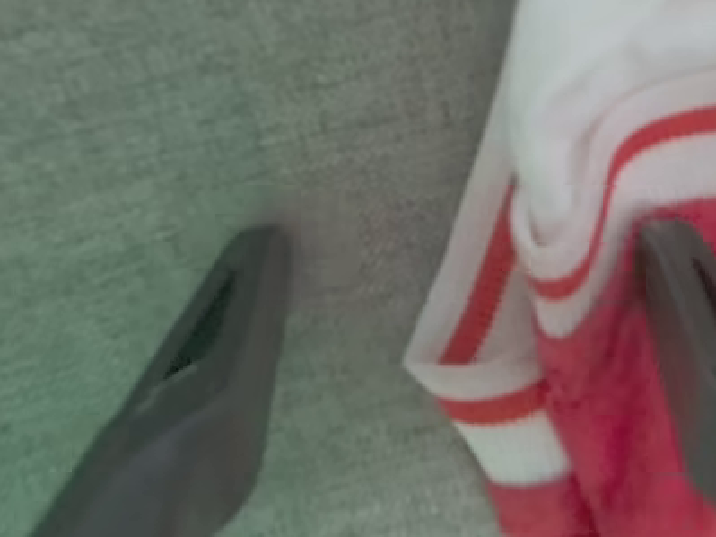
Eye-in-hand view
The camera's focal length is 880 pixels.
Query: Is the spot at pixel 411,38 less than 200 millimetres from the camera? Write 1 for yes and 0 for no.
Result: 1
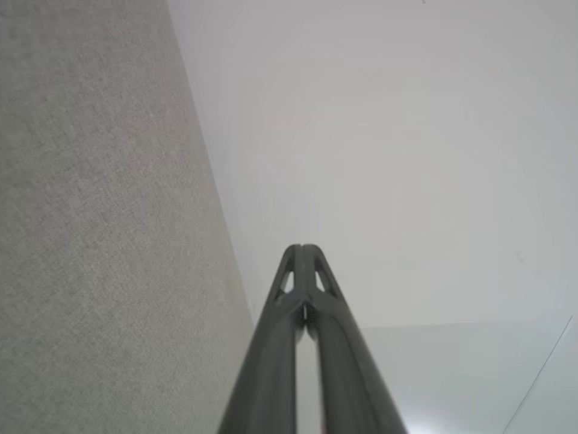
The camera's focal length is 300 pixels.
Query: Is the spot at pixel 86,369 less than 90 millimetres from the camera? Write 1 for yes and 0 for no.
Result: 0
